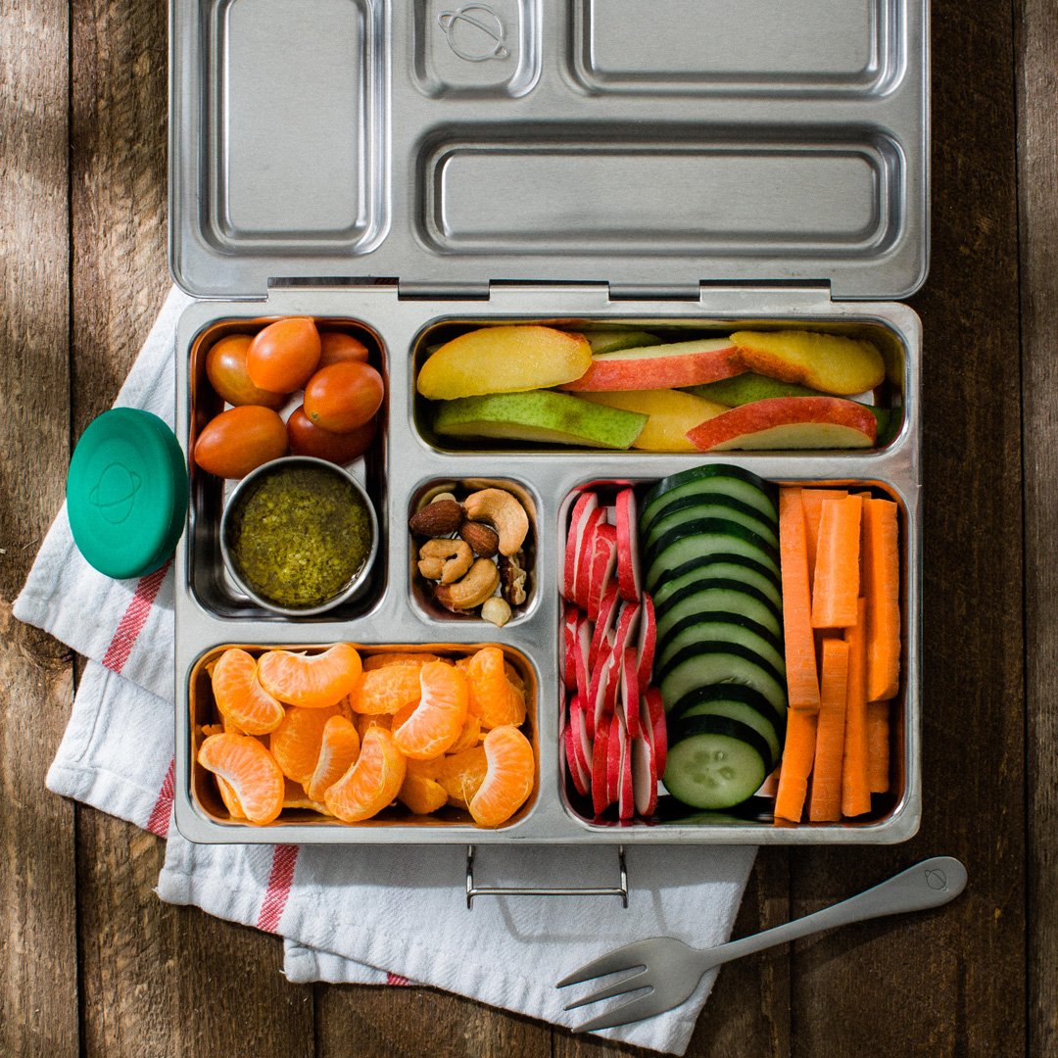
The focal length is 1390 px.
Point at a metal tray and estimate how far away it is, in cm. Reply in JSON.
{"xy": [552, 502], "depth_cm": 48.0}
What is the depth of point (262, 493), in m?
0.47
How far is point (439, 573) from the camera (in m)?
0.48
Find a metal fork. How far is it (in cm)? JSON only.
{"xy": [689, 964], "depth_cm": 50.2}
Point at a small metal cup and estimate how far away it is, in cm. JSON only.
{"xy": [230, 559], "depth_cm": 47.1}
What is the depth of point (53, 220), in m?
0.53
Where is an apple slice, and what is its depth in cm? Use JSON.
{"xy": [789, 424], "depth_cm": 48.2}
